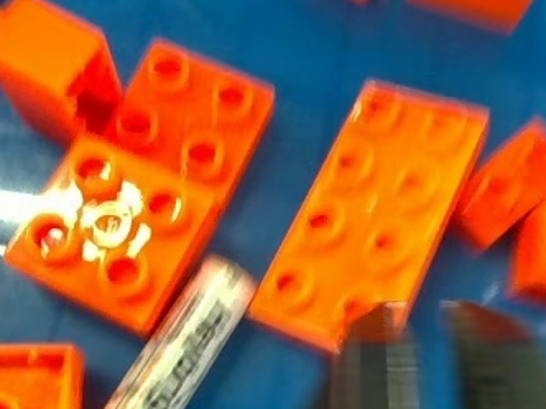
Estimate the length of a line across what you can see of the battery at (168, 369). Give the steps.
Real size ≈ 1.3 cm
Edge pixels: (141, 352), (196, 388)
Size in the image = √((196 − 141)² + (388 − 352)²) = 66 px
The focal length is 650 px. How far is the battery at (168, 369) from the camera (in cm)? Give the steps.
Depth = focal length × real size / size in the image = 650 × 1.3 / 66 = 12.8 cm
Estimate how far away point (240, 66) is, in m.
0.165
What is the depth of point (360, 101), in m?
0.155
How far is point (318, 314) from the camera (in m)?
0.137
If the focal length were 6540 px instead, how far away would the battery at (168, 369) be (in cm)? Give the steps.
Depth = focal length × real size / size in the image = 6540 × 1.3 / 66 = 128.8 cm
